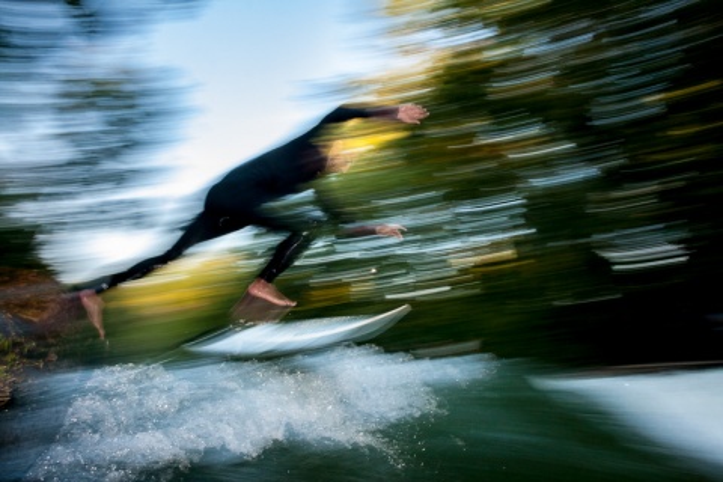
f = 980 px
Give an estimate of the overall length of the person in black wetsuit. 6.4 feet
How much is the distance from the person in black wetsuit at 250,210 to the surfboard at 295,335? 2.3 feet
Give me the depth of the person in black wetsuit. 15.9 feet
